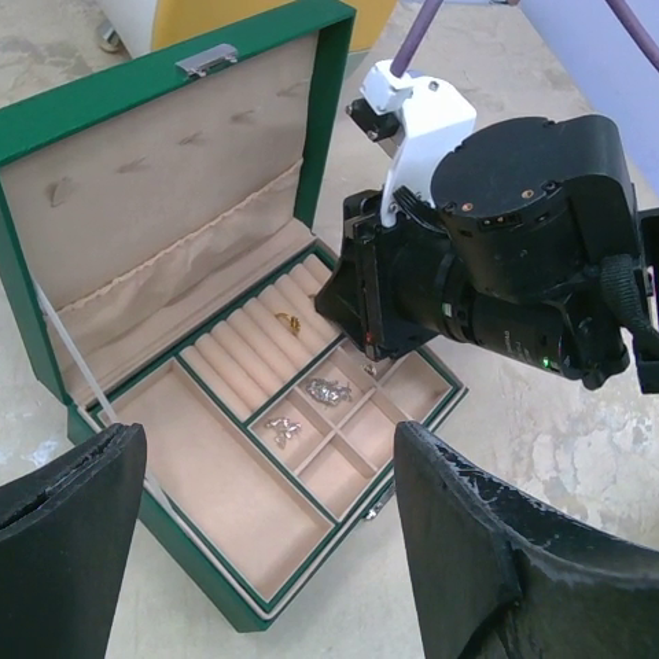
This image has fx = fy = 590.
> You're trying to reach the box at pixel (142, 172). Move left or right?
It's left for the box at pixel (142, 172).
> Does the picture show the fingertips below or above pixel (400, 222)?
The fingertips appear below pixel (400, 222) in the picture.
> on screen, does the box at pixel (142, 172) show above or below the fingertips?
In the photo, the box at pixel (142, 172) is above the fingertips.
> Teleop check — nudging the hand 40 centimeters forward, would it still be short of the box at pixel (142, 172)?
no
